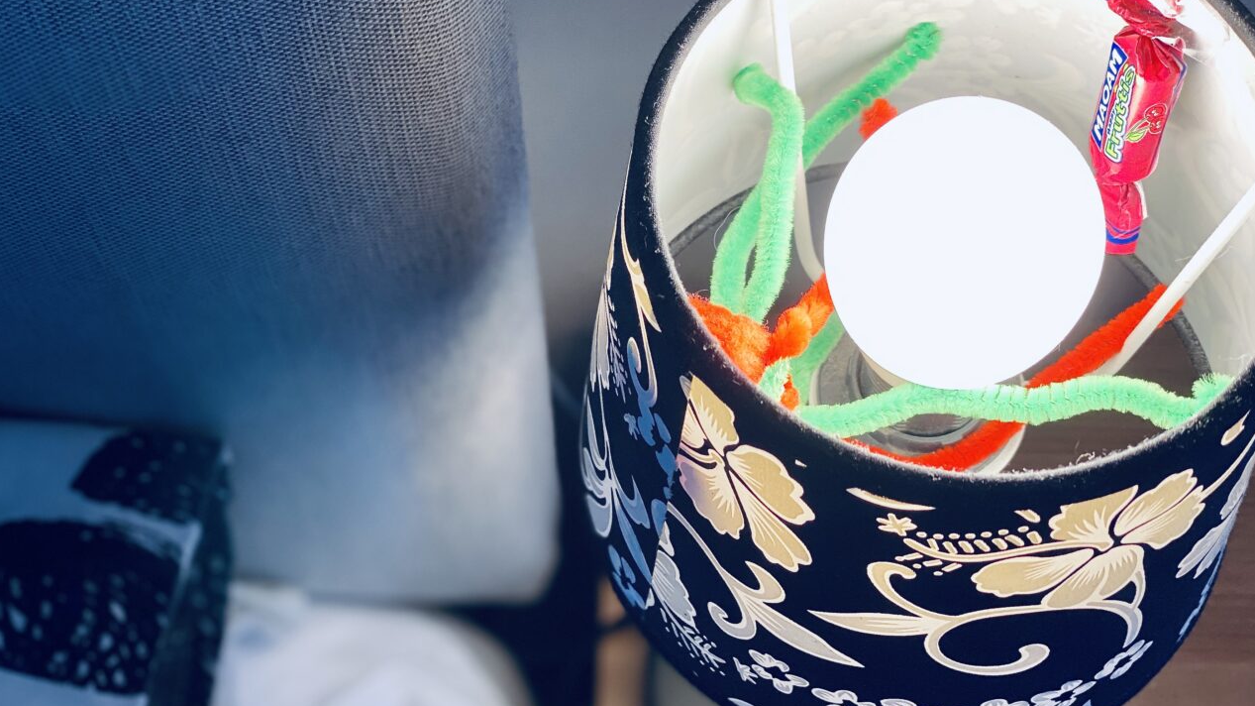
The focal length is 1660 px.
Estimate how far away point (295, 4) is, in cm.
35.3
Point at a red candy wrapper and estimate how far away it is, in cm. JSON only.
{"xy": [1134, 88], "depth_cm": 34.9}
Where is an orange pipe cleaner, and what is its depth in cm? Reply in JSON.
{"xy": [1053, 372], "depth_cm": 36.4}
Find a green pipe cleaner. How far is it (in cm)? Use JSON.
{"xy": [1020, 404], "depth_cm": 32.6}
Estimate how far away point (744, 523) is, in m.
0.32
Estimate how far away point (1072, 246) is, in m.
0.33
